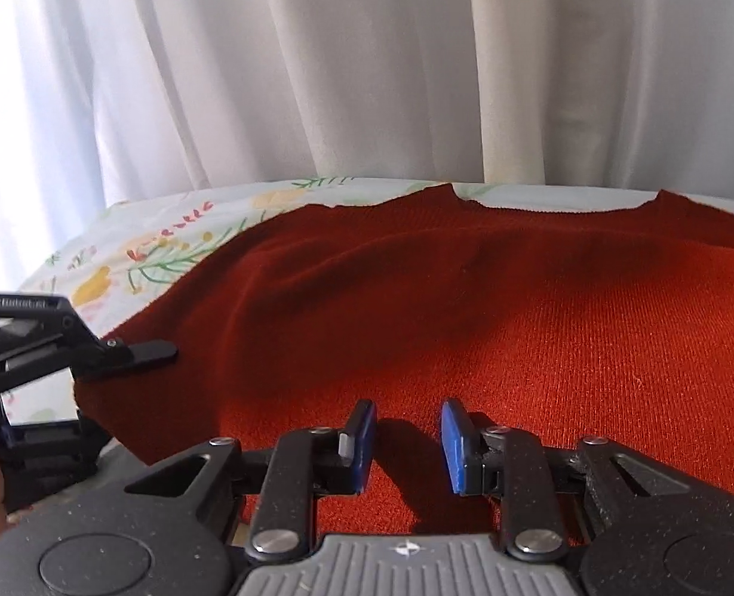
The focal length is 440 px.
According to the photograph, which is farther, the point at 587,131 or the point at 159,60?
the point at 159,60

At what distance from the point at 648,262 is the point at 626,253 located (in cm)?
1.3

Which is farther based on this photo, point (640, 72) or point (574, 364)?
point (640, 72)

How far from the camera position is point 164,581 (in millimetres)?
45

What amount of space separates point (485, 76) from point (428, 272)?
20.6 cm

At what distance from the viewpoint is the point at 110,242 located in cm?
49.0

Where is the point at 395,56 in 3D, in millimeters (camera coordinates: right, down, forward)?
(23, -225, 371)

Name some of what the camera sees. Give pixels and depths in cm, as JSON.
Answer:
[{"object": "red knit garment", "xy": [552, 333], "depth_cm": 17.9}]

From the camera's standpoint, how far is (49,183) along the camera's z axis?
586mm

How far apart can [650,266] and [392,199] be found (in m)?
0.20

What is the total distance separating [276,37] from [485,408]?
1.374 feet

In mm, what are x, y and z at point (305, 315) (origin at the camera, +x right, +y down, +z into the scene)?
(-32, 9, 231)

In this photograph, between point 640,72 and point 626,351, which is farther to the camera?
point 640,72

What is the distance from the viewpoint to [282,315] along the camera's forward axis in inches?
9.21

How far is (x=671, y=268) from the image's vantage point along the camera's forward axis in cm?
18.5

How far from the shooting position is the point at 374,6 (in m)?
0.34

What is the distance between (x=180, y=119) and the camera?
19.61 inches

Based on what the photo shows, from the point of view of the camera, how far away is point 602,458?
74 millimetres
